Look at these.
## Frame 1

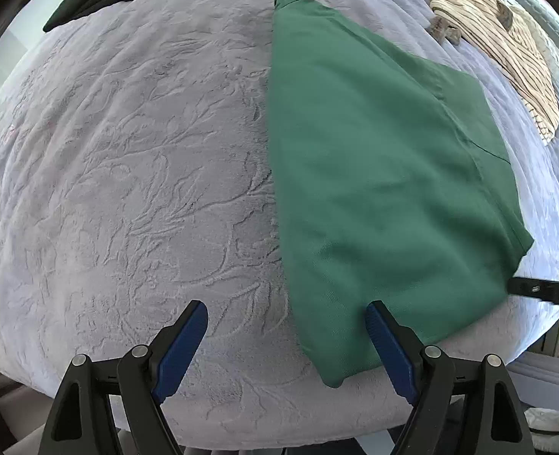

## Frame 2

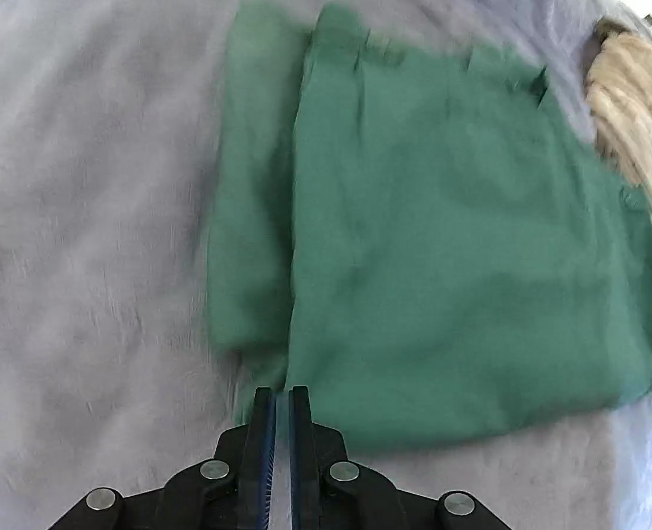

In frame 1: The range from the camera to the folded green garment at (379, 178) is 5.4 inches.
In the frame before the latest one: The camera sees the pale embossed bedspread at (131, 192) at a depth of 6.2 inches.
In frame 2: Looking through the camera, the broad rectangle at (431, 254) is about 8.2 inches away.
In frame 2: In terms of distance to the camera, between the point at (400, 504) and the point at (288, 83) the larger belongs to the point at (288, 83).
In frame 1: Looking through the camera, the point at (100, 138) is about 6.4 inches away.
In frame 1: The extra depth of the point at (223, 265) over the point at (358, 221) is 0.9 inches.
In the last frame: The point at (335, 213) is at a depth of 7.1 inches.
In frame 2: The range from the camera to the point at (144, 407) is 5.4 inches.
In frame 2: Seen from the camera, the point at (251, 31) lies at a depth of 8.2 inches.
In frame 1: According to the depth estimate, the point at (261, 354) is 5.6 inches from the camera.
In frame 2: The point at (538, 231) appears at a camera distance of 10.1 inches.
